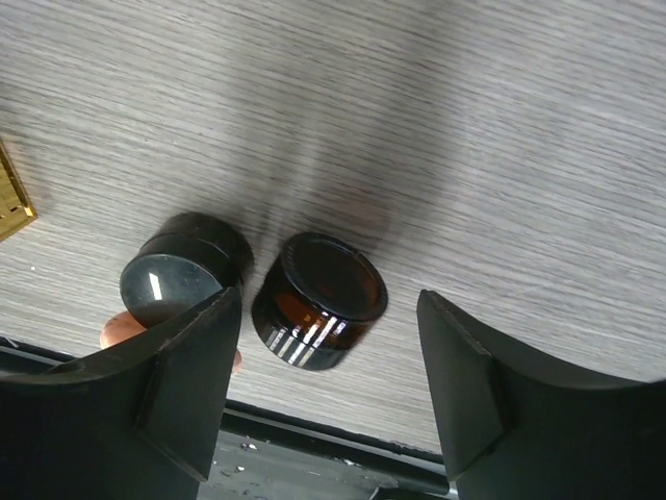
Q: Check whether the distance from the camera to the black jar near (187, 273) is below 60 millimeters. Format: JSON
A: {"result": false}
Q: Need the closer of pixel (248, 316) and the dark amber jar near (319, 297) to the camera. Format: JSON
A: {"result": "dark amber jar near (319, 297)"}
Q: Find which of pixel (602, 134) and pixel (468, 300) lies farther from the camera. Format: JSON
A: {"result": "pixel (468, 300)"}
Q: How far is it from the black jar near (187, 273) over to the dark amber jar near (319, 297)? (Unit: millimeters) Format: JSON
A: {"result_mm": 50}
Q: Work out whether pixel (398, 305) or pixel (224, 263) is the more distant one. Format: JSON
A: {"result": "pixel (398, 305)"}
